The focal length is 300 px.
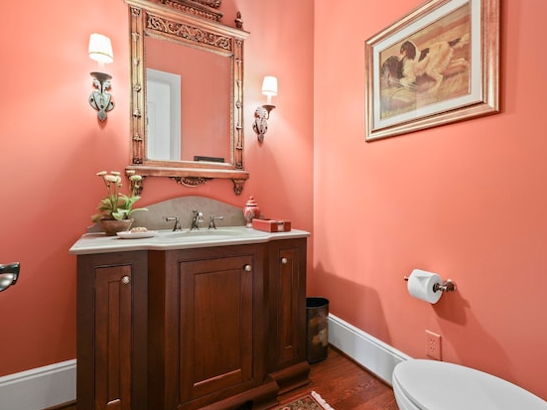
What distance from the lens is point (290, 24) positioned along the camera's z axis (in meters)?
2.28

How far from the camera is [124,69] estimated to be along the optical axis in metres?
1.76

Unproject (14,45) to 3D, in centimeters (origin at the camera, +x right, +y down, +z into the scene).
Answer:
(-127, -79, 153)

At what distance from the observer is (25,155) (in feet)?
5.13

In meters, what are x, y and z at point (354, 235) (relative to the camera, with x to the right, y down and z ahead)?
(0.56, 0.21, 2.01)

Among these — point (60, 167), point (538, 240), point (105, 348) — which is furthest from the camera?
point (60, 167)

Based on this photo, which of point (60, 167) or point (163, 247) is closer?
point (163, 247)

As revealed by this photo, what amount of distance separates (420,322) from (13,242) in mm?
2121

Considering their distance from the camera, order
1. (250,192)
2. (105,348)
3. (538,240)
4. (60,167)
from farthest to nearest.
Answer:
(250,192) → (60,167) → (105,348) → (538,240)

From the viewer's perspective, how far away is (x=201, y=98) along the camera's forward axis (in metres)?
1.98

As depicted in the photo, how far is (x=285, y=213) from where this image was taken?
2.31 m

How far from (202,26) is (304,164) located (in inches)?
46.5

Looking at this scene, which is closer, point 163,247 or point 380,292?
point 163,247

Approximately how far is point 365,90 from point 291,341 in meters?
1.62

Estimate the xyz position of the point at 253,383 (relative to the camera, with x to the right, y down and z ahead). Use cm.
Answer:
(-10, 94, 157)

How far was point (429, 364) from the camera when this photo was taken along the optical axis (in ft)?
3.82

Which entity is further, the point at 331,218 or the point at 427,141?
the point at 331,218

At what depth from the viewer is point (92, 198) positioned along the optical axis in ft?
5.60

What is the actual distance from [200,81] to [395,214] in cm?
150

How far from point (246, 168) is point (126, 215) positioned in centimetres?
84

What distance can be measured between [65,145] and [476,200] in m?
2.07

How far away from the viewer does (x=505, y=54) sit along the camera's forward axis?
118 centimetres

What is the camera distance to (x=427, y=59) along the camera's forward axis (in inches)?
58.8
